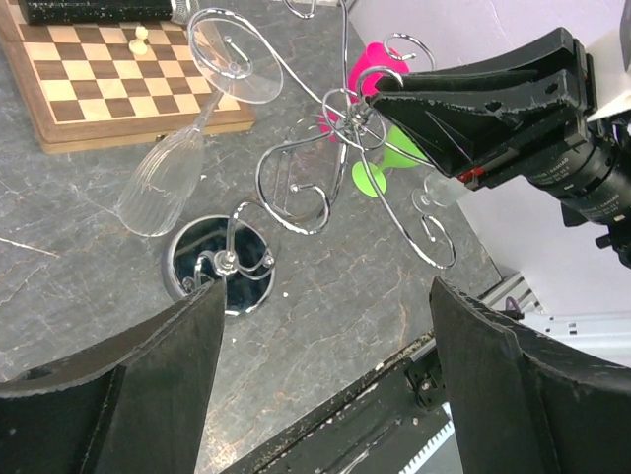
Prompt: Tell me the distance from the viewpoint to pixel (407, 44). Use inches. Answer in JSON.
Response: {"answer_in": 36.1}

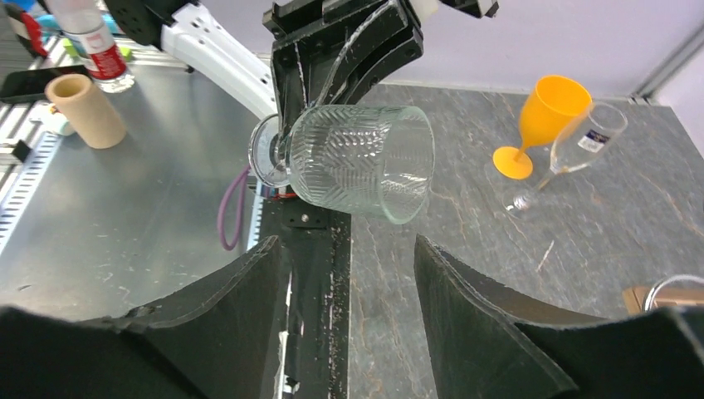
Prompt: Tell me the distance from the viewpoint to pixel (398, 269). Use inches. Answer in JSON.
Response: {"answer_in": 21.1}

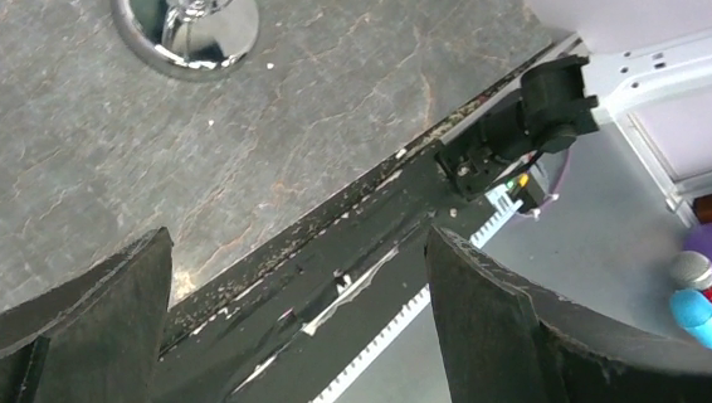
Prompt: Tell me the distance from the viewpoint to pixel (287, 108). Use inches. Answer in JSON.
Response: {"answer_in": 22.0}

